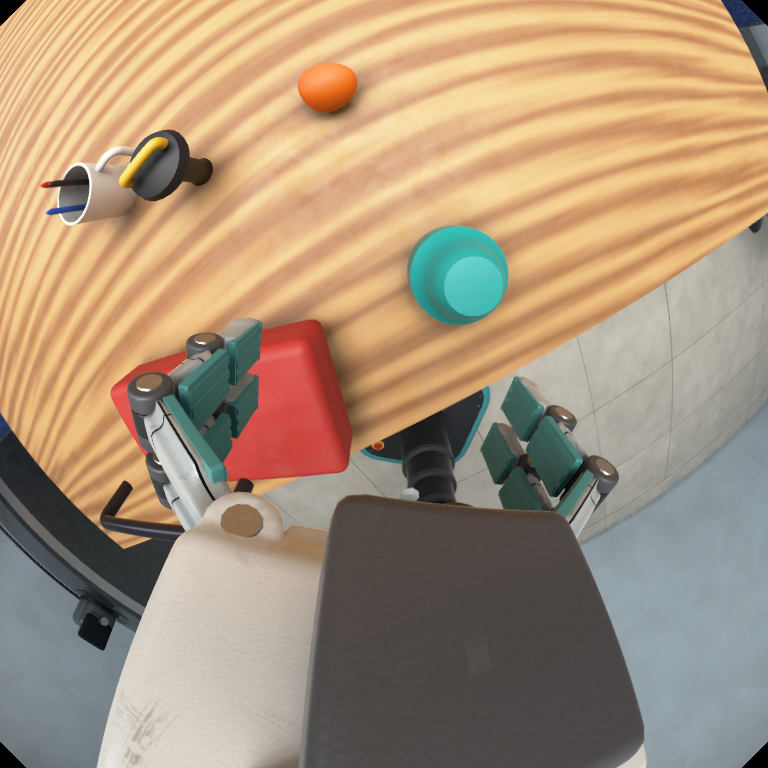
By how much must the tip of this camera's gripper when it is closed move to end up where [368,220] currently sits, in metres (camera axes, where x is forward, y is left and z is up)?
(0.166, 0.017, 0.183)

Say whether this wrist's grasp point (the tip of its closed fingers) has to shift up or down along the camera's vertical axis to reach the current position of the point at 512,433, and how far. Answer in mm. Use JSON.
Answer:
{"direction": "down", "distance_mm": 21}

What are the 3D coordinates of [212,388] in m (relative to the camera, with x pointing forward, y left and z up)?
(0.093, 0.056, -0.001)

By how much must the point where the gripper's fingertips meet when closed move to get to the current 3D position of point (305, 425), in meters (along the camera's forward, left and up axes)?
(0.187, 0.085, -0.042)

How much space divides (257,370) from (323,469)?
0.14 meters

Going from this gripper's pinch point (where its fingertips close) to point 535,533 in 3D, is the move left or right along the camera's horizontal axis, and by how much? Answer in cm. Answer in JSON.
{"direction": "right", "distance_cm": 1.8}

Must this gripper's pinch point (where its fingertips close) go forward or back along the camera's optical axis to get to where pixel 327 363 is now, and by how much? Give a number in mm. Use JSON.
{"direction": "forward", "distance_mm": 206}

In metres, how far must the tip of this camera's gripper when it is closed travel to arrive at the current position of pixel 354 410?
0.29

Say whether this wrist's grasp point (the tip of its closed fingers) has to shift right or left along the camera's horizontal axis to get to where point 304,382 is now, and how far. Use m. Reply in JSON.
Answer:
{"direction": "left", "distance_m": 0.079}

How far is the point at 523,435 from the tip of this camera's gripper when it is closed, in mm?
68

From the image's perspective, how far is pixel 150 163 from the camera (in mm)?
185

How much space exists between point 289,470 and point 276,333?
0.17 m

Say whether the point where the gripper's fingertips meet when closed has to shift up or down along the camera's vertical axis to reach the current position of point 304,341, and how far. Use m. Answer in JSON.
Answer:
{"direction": "up", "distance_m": 0.045}

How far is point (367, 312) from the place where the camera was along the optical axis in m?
0.37

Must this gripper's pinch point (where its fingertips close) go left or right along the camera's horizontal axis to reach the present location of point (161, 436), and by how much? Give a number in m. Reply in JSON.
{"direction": "left", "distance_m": 0.055}

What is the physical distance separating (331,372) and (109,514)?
0.31 m

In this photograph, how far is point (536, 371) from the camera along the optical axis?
1277mm

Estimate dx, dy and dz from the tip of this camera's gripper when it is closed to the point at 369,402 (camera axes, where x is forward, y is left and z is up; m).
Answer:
(0.278, 0.019, -0.021)

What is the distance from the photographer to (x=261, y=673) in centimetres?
2.6

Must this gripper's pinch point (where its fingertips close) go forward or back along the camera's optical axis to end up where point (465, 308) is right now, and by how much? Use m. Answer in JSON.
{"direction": "forward", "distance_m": 0.127}
